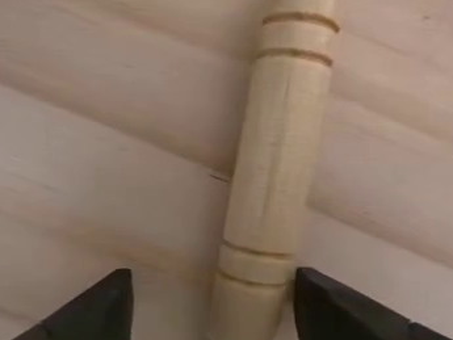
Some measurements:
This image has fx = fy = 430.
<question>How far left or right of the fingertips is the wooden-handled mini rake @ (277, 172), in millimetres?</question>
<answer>right 12 mm</answer>
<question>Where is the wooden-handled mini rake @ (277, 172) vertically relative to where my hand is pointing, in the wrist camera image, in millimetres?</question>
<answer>up 32 mm</answer>
